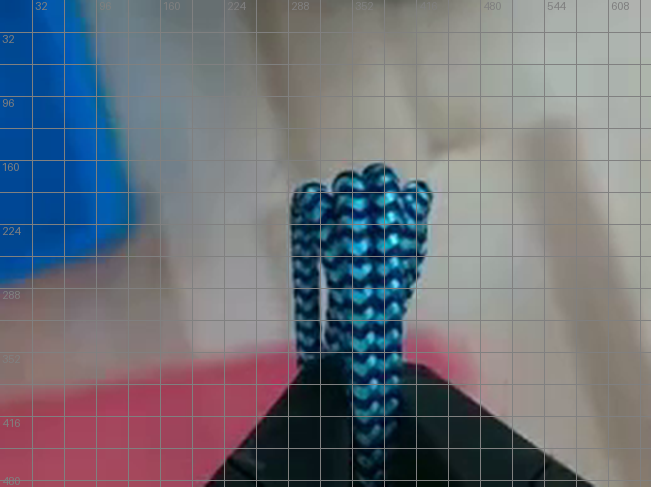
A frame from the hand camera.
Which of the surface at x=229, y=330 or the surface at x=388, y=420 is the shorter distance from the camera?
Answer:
Looks like the surface at x=388, y=420.
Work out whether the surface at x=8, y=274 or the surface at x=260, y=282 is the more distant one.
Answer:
The surface at x=260, y=282 is deeper.
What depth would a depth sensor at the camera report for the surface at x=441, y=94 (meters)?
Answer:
The camera is 0.255 metres from the surface at x=441, y=94.
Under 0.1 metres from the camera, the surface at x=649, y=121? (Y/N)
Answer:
N
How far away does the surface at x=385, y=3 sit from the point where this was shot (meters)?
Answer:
Somewhere near 0.261 metres.
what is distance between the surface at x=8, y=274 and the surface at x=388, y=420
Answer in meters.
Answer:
About 0.149 metres apart.
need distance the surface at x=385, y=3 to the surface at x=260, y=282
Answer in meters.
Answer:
That's roughly 0.097 metres.
